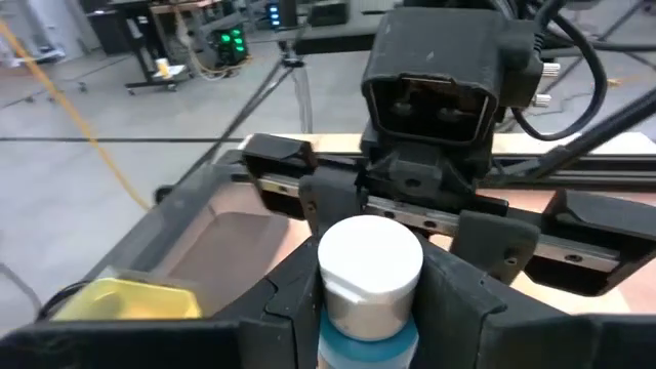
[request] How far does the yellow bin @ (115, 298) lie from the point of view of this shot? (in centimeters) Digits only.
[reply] 33.8
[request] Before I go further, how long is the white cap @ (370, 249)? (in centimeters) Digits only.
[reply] 3.3
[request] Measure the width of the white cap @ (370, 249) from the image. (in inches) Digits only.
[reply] 0.9
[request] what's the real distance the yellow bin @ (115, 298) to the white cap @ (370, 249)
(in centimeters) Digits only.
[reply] 35.5
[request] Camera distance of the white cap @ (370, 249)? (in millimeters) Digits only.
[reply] 87
